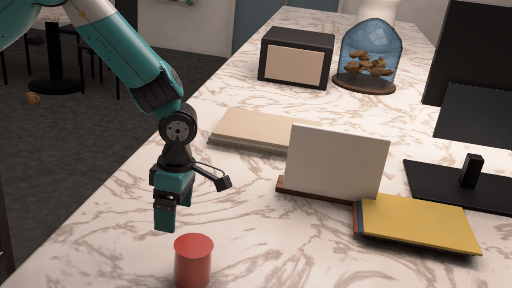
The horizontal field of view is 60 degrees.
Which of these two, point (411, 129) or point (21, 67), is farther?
point (21, 67)

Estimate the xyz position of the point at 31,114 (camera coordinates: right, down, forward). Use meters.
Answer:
(-1.890, -0.248, 3.735)

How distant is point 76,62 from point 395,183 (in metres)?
4.668

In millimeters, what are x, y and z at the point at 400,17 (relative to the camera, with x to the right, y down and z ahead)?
(1787, -1564, 5488)

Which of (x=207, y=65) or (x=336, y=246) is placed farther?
(x=207, y=65)

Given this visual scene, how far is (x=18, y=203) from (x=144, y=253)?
198.0 cm

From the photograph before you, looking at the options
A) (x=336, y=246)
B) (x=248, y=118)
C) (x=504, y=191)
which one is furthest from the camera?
(x=248, y=118)

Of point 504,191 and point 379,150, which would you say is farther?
point 504,191

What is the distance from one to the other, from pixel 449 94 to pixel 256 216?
0.652 m

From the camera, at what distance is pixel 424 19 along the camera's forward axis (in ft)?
17.872

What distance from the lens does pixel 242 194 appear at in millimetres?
1246

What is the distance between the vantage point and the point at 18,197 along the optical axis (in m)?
2.649

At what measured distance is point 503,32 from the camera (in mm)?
1193

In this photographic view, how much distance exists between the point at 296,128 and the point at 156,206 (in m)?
0.490

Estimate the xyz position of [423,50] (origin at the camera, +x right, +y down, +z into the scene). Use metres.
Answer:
(1.275, -0.712, 3.378)

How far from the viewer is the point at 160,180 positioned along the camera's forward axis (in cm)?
80.3

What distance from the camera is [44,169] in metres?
2.966

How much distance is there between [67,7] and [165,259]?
1.825ft

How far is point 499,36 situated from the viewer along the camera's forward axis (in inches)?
47.19

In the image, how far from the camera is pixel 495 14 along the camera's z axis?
1.179m

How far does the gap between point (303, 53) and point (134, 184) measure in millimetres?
1175

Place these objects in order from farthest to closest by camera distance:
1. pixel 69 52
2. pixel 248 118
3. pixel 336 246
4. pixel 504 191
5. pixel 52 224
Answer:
pixel 69 52, pixel 52 224, pixel 248 118, pixel 504 191, pixel 336 246

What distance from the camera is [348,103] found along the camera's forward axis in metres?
2.060
